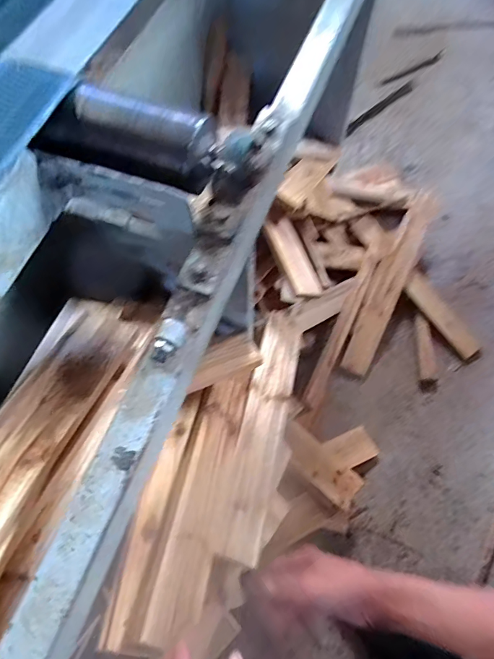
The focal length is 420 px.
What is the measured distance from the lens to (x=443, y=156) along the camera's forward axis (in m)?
1.71

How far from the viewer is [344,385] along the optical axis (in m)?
1.15

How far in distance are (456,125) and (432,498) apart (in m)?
1.29

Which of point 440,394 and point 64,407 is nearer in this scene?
point 64,407

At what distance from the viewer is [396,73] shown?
1661mm

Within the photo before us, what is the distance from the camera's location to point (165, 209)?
0.42 metres

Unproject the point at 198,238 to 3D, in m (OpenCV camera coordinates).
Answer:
(-0.051, -0.096, 0.440)

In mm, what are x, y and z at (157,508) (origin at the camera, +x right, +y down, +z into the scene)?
(-129, 256, 603)

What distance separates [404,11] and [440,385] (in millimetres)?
1299

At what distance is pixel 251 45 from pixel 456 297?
3.015 ft

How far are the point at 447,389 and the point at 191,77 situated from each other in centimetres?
102.4

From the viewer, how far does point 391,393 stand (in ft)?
3.80

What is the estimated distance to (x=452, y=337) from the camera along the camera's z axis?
1196 millimetres

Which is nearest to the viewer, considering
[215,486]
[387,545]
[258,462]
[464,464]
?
[215,486]

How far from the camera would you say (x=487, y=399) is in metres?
1.15

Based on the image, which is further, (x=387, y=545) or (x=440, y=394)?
(x=440, y=394)

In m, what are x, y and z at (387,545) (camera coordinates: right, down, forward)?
(0.331, 0.508, 0.991)

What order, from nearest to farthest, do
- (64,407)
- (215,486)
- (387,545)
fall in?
(64,407)
(215,486)
(387,545)

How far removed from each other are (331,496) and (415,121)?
1.44 meters

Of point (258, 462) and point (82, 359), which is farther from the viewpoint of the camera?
point (258, 462)

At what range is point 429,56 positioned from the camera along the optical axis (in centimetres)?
156.4

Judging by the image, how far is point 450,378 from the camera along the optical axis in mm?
1163

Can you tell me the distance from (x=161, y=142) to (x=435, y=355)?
40.34 inches
